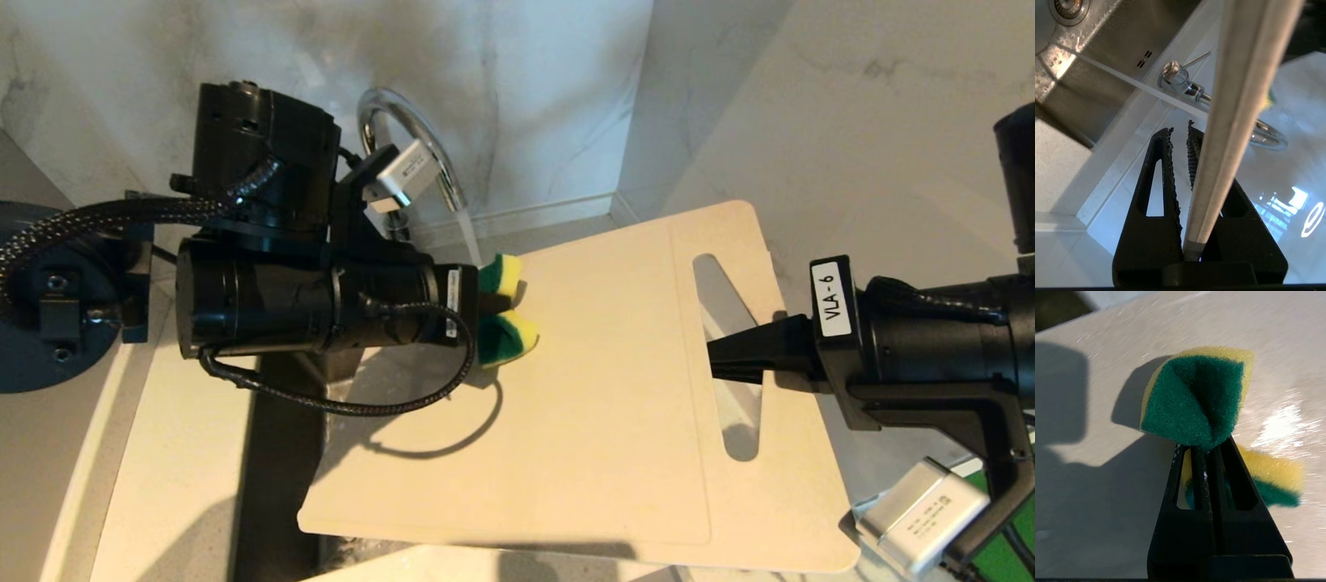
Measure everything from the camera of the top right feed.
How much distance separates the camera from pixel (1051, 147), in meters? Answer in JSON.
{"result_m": 0.437}
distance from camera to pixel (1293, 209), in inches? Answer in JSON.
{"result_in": 22.2}
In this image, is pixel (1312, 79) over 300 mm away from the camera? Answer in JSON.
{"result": true}
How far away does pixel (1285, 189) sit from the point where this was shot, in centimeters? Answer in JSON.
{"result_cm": 57.8}
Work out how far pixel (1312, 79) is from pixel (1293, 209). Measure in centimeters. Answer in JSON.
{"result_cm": 30.2}
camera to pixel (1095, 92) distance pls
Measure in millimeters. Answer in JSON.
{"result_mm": 624}
